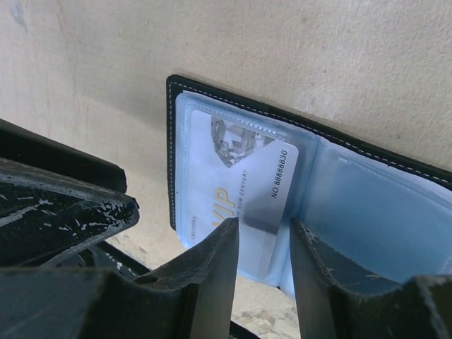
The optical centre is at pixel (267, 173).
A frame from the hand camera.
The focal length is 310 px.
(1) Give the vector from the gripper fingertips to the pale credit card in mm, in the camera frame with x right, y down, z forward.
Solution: (-10, -32, -7)
